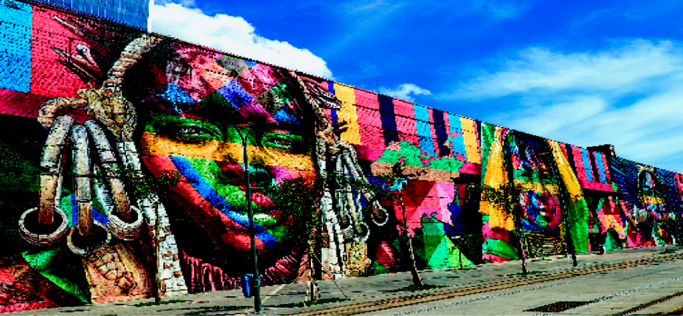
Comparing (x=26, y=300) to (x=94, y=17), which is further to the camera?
(x=94, y=17)

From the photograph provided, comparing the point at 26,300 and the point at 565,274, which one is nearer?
the point at 26,300

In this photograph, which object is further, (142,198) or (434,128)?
(434,128)

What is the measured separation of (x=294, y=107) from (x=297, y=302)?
16.1 metres

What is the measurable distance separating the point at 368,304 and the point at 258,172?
1414cm

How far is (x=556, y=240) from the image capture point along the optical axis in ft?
180

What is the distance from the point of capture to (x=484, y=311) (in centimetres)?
1336

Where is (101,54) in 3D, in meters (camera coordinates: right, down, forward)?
(-11.99, -5.20, 25.25)

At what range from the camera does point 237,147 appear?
2961 centimetres

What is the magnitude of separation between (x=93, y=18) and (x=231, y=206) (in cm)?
1206

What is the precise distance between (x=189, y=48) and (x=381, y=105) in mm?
16187

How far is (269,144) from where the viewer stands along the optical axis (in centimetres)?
3145

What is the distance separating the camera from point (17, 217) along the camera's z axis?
21.2m

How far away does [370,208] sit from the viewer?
3619cm

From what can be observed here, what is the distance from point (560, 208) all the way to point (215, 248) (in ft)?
144

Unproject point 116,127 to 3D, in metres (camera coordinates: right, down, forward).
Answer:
(-11.15, -1.52, 25.05)

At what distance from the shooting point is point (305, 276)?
31.9 meters

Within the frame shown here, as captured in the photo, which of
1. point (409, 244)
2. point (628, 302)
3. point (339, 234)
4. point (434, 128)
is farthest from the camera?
point (434, 128)

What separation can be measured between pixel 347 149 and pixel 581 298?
73.3ft

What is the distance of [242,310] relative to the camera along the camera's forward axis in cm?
1844

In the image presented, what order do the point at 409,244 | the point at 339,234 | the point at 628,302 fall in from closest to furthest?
the point at 628,302
the point at 409,244
the point at 339,234

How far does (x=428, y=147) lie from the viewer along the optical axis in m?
42.9

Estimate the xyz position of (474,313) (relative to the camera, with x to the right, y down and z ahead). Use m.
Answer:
(3.45, 4.04, 13.09)
